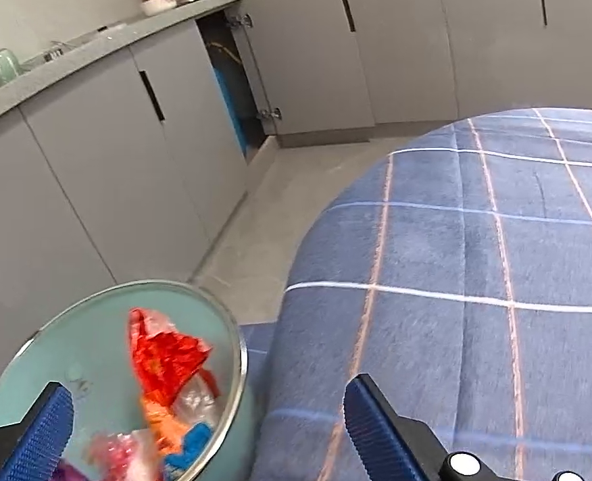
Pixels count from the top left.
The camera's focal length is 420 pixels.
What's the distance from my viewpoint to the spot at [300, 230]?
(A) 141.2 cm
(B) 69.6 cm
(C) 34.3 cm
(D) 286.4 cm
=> A
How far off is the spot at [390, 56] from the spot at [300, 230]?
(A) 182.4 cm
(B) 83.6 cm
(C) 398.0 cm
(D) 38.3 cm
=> B
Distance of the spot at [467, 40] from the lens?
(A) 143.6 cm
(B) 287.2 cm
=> A
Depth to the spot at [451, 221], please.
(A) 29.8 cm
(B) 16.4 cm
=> A
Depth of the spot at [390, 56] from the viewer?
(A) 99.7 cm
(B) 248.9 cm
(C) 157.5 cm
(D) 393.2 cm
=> C
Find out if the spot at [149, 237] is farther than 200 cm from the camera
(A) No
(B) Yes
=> A
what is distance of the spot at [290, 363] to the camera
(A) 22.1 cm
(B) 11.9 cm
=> A
